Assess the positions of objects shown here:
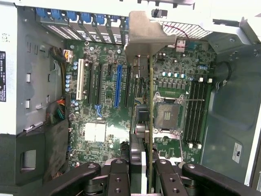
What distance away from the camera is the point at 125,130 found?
36.4 centimetres

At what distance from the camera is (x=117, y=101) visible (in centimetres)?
35.0

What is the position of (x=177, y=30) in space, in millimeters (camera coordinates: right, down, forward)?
(78, -114, 264)

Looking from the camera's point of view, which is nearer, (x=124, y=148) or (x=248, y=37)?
(x=124, y=148)

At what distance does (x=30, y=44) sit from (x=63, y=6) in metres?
0.079

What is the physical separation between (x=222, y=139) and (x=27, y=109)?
33.7 cm

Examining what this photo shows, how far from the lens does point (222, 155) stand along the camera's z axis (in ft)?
0.969

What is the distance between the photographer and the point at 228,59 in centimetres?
30.1

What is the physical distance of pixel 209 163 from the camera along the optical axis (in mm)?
338

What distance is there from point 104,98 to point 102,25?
0.162 meters

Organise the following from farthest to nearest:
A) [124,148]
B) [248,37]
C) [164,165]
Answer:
1. [248,37]
2. [124,148]
3. [164,165]

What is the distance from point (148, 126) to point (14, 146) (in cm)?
19.5

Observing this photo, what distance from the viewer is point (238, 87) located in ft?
0.880

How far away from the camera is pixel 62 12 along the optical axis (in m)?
0.224

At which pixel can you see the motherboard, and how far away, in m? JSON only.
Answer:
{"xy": [106, 102], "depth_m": 0.355}

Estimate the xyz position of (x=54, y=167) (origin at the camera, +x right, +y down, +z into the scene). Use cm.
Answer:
(-13.7, 12.1, 28.7)

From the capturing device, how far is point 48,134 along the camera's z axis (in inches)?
10.01

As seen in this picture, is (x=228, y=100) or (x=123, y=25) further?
(x=228, y=100)
